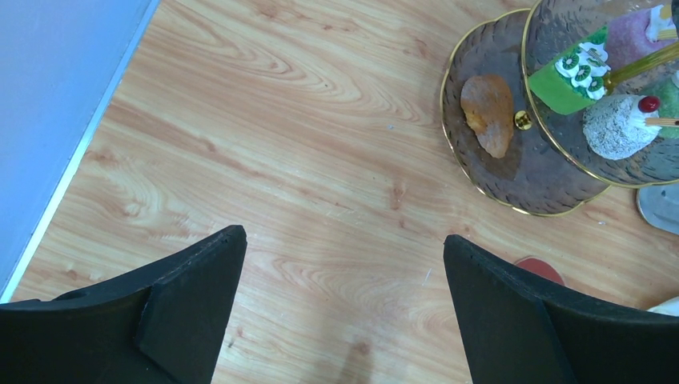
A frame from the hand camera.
To stretch a string straight from the camera to one object, which needs the shorter string, the green cake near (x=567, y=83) or the bottom tier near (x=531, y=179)? Answer: The green cake.
Which of the gripper's sides, left or right, faces the green cake from the wrist camera's view? Answer: Right.
Would telling the robot to swing its gripper rightward in the camera frame send it away from it or toward it, with respect to the brown pastry? Answer: Toward it.
If a function returns true when its first argument is nearer the camera, does `check(the green cake, the brown pastry)` return true? Answer: Yes.
Would the brown pastry sit on the left once the photo is rotated through 180 degrees? Answer: Yes.
Sweeping your gaze up the frame from its lower edge, which would you notice first, the green cake or the bottom tier? Answer: The bottom tier.
